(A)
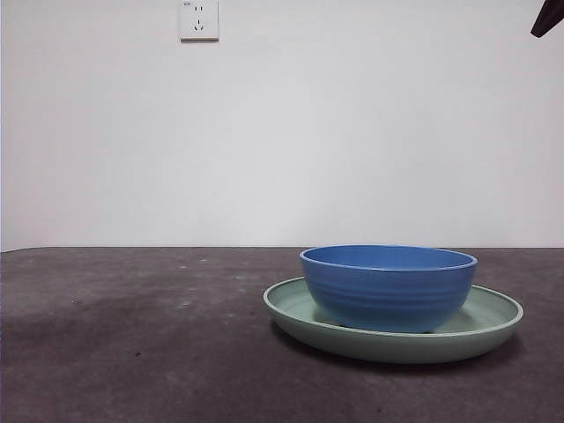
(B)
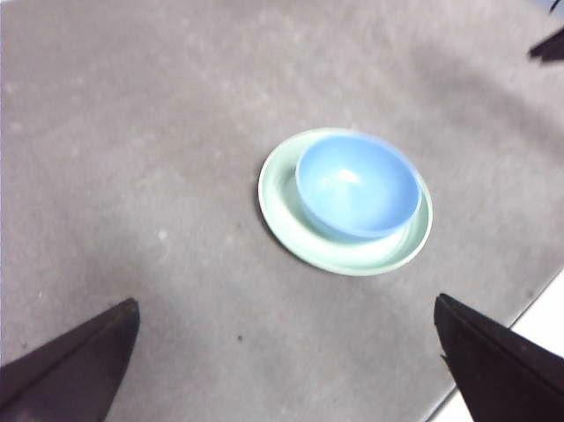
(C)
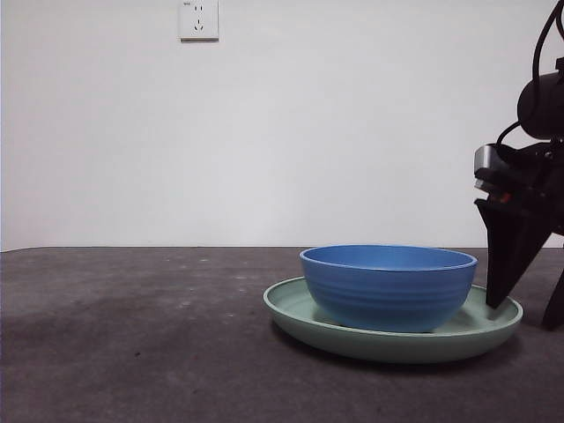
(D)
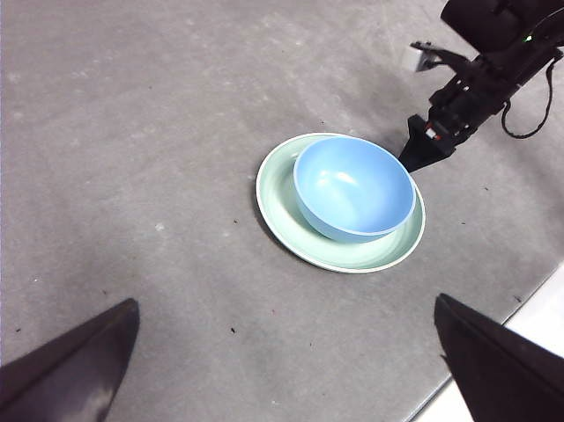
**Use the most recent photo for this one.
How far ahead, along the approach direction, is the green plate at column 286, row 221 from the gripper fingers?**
about 310 mm

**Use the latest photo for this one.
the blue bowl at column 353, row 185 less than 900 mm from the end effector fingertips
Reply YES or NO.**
YES

